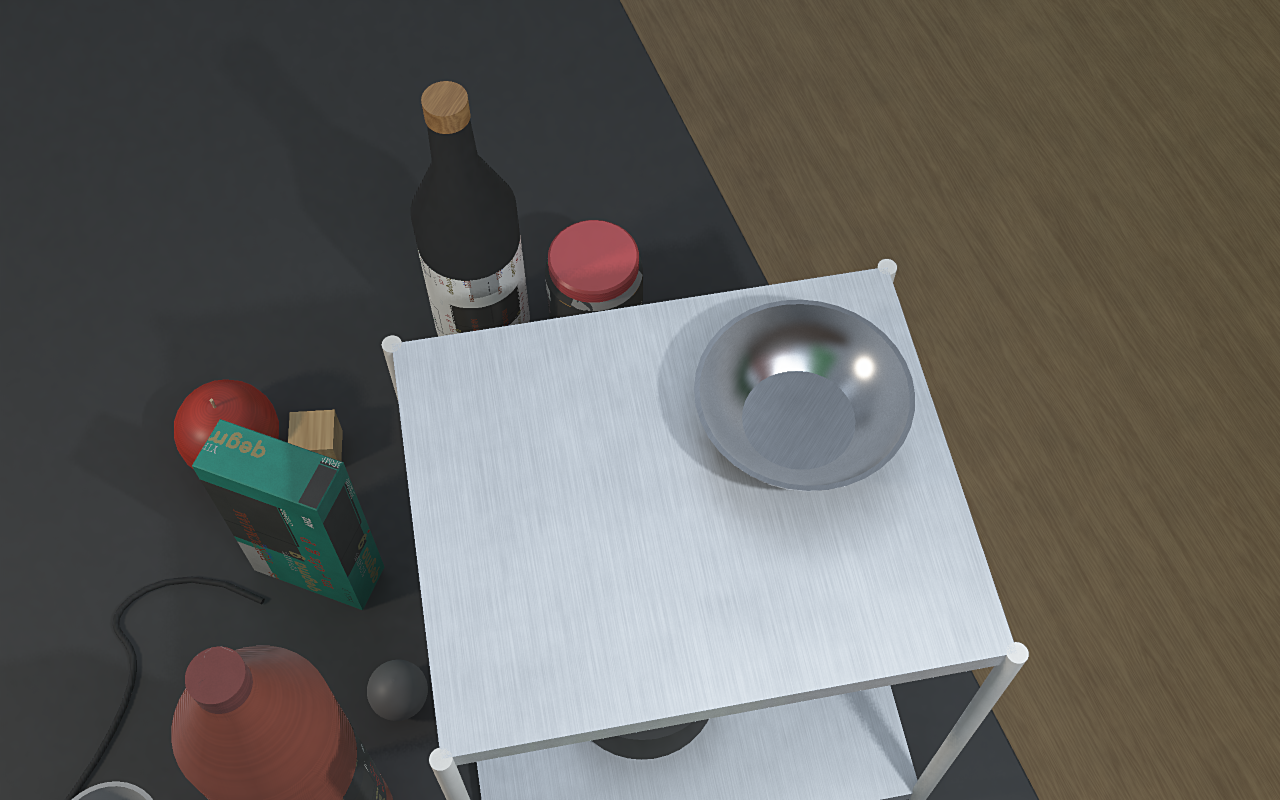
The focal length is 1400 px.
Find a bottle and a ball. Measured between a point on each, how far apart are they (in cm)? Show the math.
Bottle: pixel (466, 225), depth: about 97.3 cm
Ball: pixel (397, 690), depth: about 97.5 cm
Gap across the image: about 32.7 cm
Depth gap = 97.5 - 97.3 = 0.2 cm
Distance = sqrt(gap across the image^2 + depth gap^2) = sqrt(32.7^2 + 0.2^2) = 32.7 cm
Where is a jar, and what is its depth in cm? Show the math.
Position in the image: (592, 270)
Edge pixels: (545, 273), (640, 258)
Size in the image = sqrt((640 - 545)^2 + (273 - 258)^2) = 96 px
Real size: about 7.4 cm
Distance from the camera = focal length * real size / size in the image = 1400 * 7.4 / 96 = 107.9 cm
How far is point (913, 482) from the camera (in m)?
0.77
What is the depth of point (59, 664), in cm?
102.7
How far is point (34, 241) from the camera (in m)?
1.22
